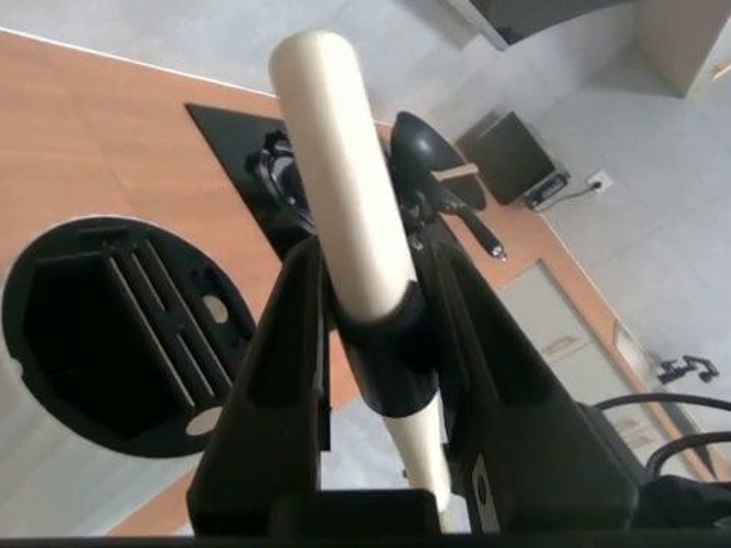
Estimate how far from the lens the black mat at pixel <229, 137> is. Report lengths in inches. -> 32.9in
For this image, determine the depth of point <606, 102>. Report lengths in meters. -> 2.040m
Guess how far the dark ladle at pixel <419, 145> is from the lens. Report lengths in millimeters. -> 1071mm
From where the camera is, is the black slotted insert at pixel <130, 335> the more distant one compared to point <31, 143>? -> no
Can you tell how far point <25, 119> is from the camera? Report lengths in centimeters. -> 53.3cm
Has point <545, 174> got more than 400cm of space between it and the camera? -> no
